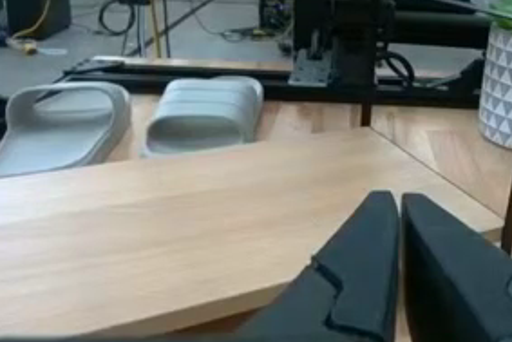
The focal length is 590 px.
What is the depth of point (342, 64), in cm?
72.5
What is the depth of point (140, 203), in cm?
37.4
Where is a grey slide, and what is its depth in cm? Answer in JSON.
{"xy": [69, 118], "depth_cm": 57.0}
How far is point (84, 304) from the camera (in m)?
0.281
